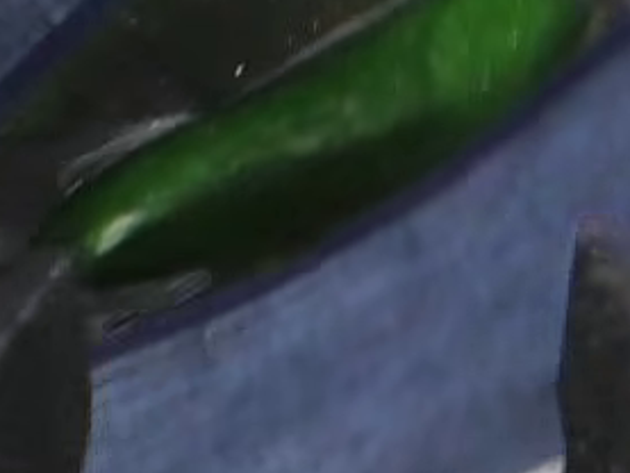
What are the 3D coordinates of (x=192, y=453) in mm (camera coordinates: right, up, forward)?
(-19, -34, 182)

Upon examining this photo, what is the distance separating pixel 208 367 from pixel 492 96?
130mm

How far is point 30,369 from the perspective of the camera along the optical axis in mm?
101

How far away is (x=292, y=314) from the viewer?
0.587 ft

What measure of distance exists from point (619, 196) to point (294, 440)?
0.06m

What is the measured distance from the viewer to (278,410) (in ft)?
0.59

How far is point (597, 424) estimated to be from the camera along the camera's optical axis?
107 millimetres

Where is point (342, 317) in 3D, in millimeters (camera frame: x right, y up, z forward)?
(4, -12, 178)

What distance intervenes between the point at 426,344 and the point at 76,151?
17.6 centimetres

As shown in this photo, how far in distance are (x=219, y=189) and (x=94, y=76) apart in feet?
0.15

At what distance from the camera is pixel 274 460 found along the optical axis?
0.599 ft

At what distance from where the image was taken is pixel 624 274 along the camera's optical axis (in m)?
0.11

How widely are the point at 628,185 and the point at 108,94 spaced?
182 millimetres

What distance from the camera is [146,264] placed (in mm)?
311

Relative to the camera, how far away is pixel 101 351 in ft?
0.62

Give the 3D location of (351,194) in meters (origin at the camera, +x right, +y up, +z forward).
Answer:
(0.010, 0.011, 0.297)

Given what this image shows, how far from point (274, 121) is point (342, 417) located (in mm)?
137

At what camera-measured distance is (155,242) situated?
1.018 ft
